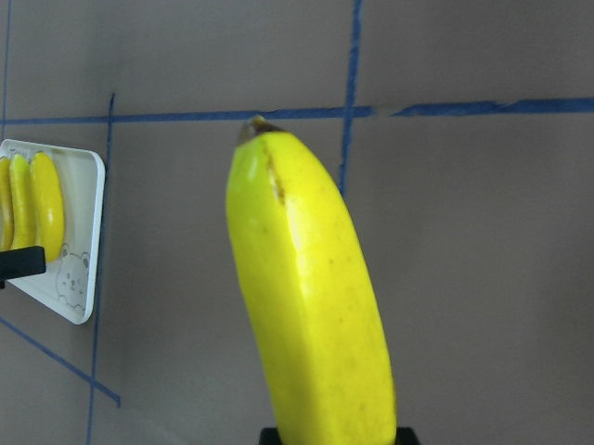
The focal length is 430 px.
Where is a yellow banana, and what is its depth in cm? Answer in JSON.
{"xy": [307, 297], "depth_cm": 12.7}
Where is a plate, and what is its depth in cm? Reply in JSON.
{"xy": [79, 269], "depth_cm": 67.9}
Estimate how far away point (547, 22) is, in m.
0.298
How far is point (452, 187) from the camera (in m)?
0.336
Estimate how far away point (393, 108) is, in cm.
36.6
